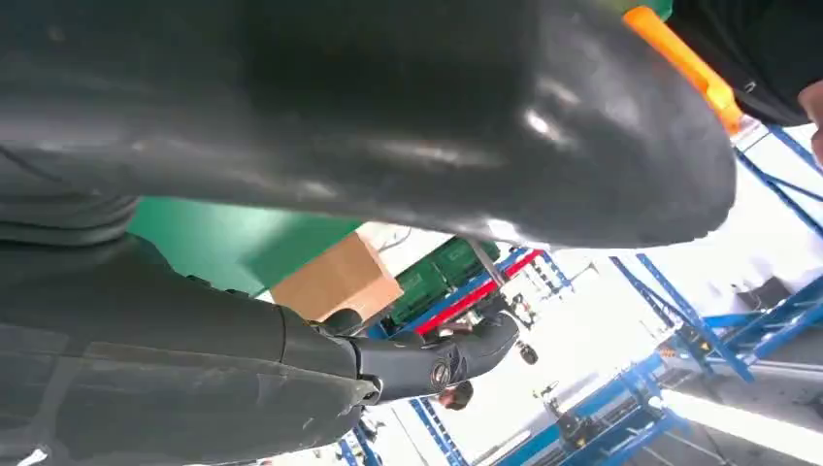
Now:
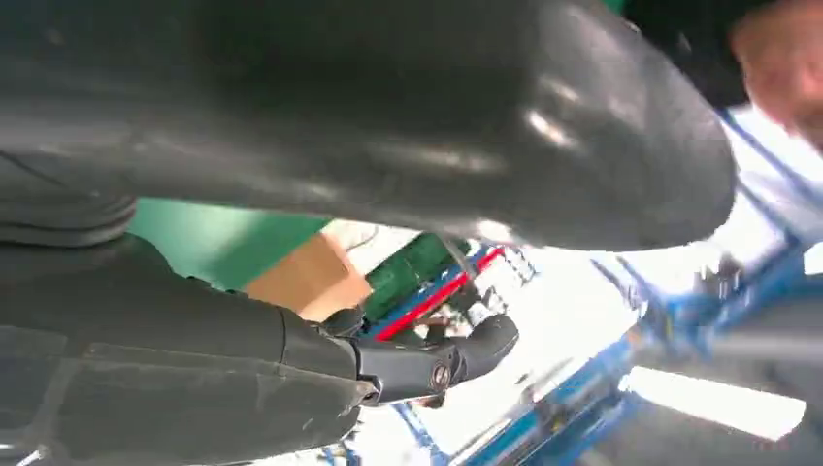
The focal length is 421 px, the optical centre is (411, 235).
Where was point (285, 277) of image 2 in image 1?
[318, 276]
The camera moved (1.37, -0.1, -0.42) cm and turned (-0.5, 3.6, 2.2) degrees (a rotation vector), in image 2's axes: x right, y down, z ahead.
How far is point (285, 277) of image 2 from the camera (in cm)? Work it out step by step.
Match in image 1: (318, 276)
Lens distortion: small
With the camera's turn undone = (318, 276) rotated by (0.5, -3.6, -2.2) degrees = (292, 277)
Disparity in x = 292 - 285 = 7 px, too small to triangulate
Depth by eye: about 81.1 cm
